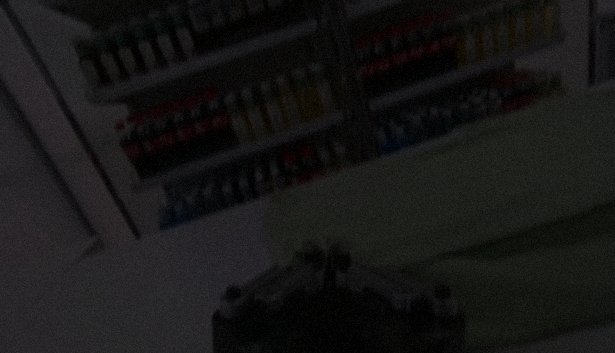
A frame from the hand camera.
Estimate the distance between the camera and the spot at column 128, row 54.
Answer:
roughly 3.6 feet
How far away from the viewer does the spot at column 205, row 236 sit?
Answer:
roughly 1.5 feet
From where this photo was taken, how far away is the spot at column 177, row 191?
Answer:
roughly 4.8 feet
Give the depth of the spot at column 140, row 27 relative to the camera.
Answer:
roughly 3.6 feet
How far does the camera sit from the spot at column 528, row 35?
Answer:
roughly 4.2 feet
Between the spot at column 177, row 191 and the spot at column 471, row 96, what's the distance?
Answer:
roughly 4.6 feet
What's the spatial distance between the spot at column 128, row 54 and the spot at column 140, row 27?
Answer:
roughly 0.3 feet
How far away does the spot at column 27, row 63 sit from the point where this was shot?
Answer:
roughly 5.1 feet
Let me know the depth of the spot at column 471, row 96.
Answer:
roughly 4.6 feet
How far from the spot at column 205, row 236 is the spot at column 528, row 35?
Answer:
roughly 4.9 feet
